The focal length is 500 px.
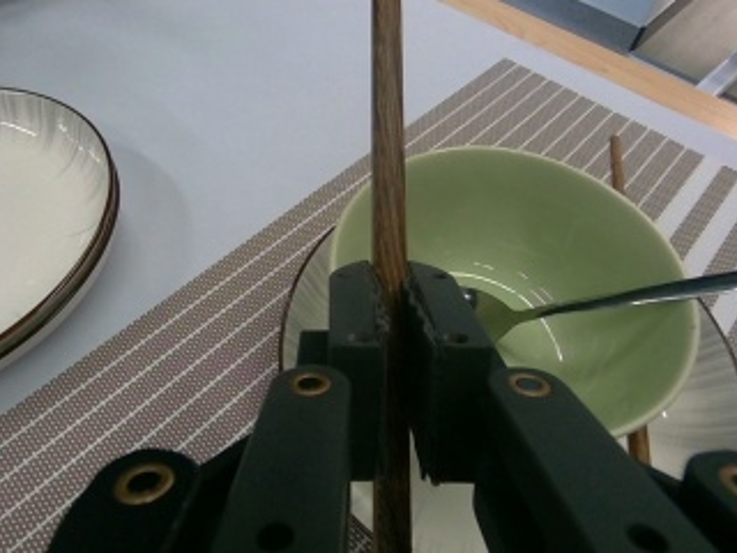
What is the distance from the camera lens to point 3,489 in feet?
0.597

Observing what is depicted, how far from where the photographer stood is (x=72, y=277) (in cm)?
19.3

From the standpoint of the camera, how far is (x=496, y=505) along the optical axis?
7.1cm

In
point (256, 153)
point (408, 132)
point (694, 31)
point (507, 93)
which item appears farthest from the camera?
point (694, 31)

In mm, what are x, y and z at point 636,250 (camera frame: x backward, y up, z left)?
(-188, 10, -98)

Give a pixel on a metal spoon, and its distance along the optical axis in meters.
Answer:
[664,286], 0.172 meters

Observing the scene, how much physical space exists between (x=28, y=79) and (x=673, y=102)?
46.7cm

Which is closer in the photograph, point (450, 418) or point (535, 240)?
point (450, 418)

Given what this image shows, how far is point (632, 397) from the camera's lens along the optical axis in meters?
0.161

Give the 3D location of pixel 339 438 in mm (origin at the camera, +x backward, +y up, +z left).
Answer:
(-59, -19, 3)

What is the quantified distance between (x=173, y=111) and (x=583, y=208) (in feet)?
0.829

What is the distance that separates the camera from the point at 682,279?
0.172 metres

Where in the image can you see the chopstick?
(388,139)

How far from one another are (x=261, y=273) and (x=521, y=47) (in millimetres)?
282

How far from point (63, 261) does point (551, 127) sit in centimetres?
29.7

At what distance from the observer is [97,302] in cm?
23.1

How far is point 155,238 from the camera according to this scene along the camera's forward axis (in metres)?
0.256

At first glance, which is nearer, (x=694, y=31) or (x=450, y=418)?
(x=450, y=418)

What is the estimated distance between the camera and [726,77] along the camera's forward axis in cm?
150.0
